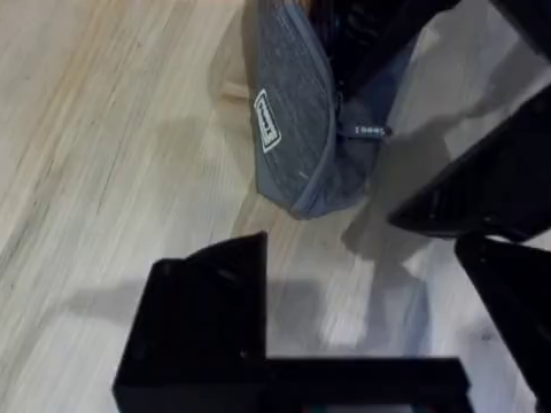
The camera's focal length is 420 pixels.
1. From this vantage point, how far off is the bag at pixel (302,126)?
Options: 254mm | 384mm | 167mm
254mm
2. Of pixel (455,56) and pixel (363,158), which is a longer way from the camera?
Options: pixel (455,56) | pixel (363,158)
pixel (455,56)
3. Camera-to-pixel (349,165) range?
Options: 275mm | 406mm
275mm
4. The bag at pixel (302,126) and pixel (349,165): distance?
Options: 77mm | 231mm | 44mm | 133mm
44mm
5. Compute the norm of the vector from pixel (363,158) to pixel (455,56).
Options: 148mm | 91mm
148mm
